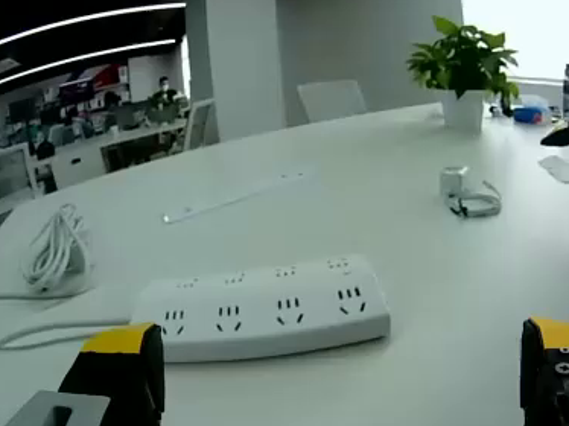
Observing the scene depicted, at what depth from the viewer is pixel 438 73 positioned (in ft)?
2.595

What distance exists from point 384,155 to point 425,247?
0.395 meters

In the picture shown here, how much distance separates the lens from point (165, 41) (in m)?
5.170

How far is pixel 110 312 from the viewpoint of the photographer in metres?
0.281

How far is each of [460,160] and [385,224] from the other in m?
0.313

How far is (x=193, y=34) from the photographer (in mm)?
2729

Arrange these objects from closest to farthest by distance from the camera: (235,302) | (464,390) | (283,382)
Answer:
(464,390) → (283,382) → (235,302)

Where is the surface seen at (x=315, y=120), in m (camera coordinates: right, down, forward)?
(0.141, -0.429, 1.458)

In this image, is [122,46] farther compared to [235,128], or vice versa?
[122,46]

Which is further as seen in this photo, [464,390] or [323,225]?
[323,225]

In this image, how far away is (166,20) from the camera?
466.6 cm

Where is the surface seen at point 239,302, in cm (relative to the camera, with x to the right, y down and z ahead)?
(-3.5, 6.8, 23.9)

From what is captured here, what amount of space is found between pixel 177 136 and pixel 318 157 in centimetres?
213.4

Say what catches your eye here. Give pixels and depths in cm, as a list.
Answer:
- white charger [455, 183]: 41.1 cm
- potted green plant [464, 70]: 73.9 cm
- round white desk [352, 192]: 49.2 cm
- thin white bar [238, 198]: 53.8 cm
- white power strip [259, 312]: 22.6 cm

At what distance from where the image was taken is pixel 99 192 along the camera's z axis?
0.719 metres

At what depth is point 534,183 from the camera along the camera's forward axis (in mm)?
405

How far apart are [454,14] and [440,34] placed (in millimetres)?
208

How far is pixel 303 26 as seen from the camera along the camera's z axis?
10.900 feet
